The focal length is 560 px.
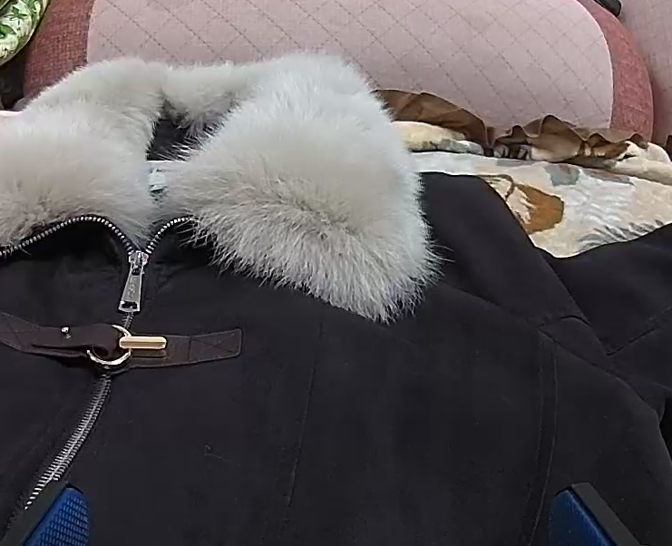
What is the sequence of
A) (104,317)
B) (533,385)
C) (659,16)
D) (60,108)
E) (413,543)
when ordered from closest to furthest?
1. (413,543)
2. (533,385)
3. (104,317)
4. (60,108)
5. (659,16)

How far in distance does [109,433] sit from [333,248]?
0.14 meters

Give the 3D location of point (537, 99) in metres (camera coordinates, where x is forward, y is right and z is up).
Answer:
(0.606, 0.236, 0.208)

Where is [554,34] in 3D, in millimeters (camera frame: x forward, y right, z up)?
(615, 272, 303)

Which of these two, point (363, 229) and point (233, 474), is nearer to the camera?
point (233, 474)

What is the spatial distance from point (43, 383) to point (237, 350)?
3.56 inches

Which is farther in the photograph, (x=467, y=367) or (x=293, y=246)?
(x=293, y=246)

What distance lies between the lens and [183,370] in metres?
0.24

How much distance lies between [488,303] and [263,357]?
0.378 ft

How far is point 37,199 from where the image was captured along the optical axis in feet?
0.91

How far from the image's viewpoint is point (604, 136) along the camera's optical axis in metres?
0.59

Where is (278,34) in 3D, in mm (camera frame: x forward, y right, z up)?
(558, -59, 257)

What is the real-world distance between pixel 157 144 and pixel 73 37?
24.9cm

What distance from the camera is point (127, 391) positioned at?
0.23 meters

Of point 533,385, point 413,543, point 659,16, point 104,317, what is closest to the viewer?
point 413,543

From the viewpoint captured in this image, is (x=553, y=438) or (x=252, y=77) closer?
(x=553, y=438)

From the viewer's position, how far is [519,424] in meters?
0.21

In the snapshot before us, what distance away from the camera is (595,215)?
480 mm

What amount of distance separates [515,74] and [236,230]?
460 mm

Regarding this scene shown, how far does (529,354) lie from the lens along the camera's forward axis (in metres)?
0.24

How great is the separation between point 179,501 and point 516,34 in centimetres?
62.7

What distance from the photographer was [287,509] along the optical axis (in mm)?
175

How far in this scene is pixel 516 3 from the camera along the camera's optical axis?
24.57 inches
